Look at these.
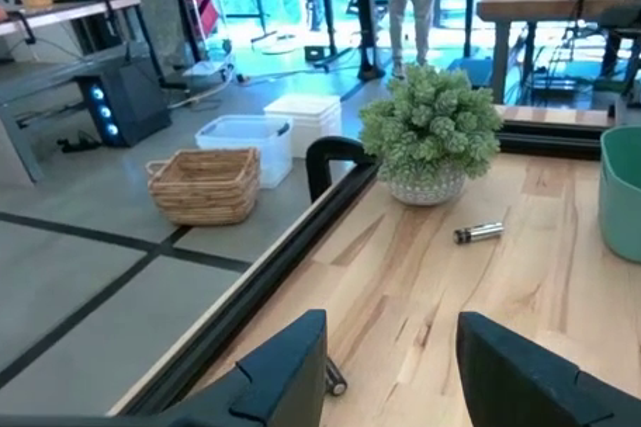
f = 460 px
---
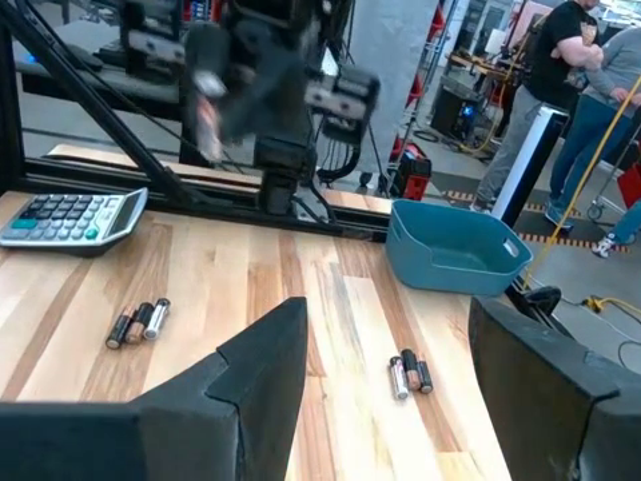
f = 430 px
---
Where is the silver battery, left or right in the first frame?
right
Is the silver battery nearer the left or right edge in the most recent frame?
left
